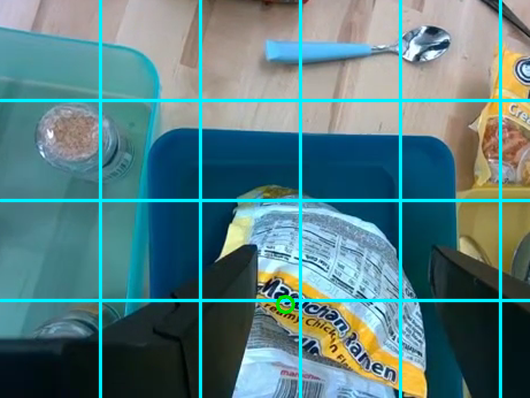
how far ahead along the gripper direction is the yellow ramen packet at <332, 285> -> About 5.9 cm
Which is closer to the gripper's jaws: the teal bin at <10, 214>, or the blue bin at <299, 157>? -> The blue bin
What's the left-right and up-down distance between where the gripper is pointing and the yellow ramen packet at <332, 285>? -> Left: 0.1 cm, down: 4.8 cm
